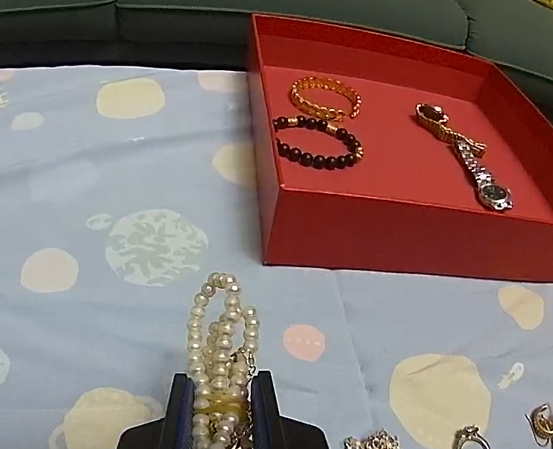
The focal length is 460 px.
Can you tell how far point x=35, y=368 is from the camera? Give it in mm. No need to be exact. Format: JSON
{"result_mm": 167}

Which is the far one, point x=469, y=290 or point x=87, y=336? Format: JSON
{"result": "point x=469, y=290"}

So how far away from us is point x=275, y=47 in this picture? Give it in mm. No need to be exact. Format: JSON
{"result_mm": 385}

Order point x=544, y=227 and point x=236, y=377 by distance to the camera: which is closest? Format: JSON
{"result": "point x=236, y=377"}

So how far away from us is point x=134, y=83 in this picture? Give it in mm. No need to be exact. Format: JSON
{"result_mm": 345}

